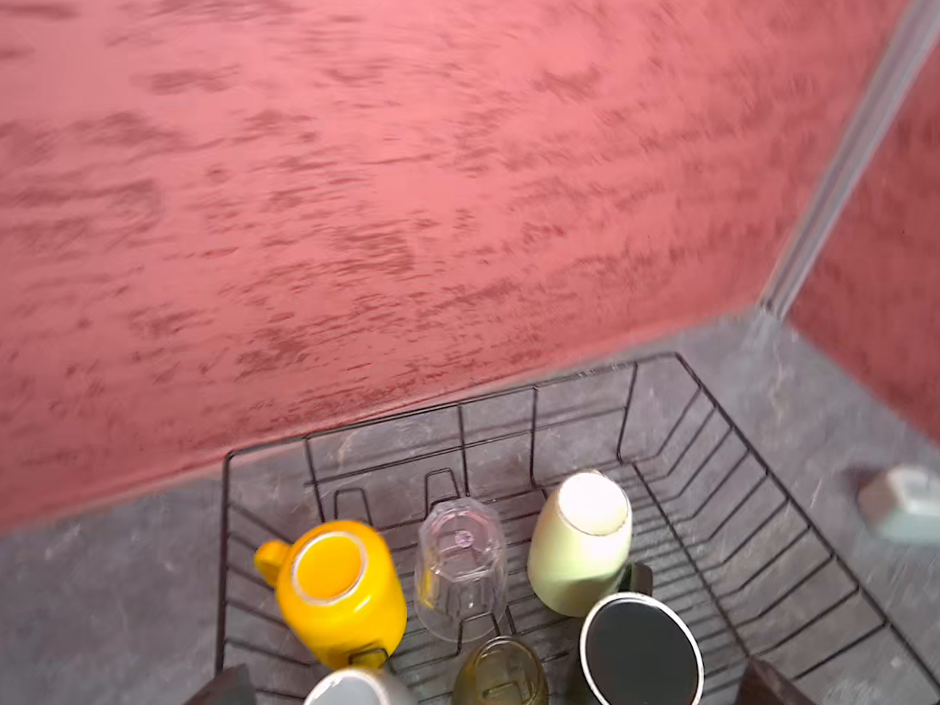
Would moving right or moving left take the gripper toward the yellow mug at (333, 576)?
A) left B) right
Answer:
A)
Do the gripper's fingertips sit more than 7.2 inches away from the black mug at (637, 666), measured in a straight line?
A) Yes B) No
Answer:
A)
i'm wondering: would 20 inches forward take the fingertips past the yellow mug at (333, 576)?
A) No B) Yes
Answer:
B)
